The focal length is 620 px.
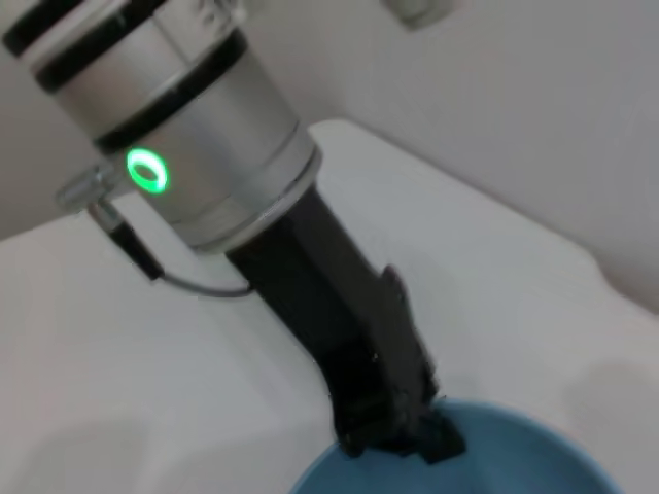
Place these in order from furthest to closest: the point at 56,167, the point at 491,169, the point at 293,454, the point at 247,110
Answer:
the point at 56,167, the point at 491,169, the point at 293,454, the point at 247,110

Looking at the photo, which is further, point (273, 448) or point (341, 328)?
point (273, 448)

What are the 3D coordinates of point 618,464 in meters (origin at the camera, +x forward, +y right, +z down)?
(0.373, 0.167, 0.128)

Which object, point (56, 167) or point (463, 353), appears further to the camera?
point (56, 167)

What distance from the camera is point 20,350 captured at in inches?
20.82

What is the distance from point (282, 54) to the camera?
0.835m

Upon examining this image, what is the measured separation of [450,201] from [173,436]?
35.4cm

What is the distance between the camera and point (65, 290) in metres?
0.593

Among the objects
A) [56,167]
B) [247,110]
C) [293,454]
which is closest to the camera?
[247,110]

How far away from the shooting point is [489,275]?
532 millimetres

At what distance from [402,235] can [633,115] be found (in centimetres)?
23.5

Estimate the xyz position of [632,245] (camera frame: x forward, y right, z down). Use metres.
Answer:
(0.474, 0.223, -0.002)

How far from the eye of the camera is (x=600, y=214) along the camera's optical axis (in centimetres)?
48.7

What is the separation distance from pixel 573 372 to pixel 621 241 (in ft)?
0.380

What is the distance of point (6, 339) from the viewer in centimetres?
54.4

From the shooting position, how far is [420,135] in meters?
0.655

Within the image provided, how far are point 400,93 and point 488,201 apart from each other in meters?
0.149

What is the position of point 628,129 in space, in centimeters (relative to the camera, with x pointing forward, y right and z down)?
(43.0, 19.9, -8.2)

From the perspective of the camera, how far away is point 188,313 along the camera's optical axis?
54.1 centimetres

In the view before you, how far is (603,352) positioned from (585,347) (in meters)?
0.013

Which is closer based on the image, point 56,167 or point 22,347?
point 22,347

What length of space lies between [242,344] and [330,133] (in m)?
0.390

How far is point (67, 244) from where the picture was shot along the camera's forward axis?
66.3cm
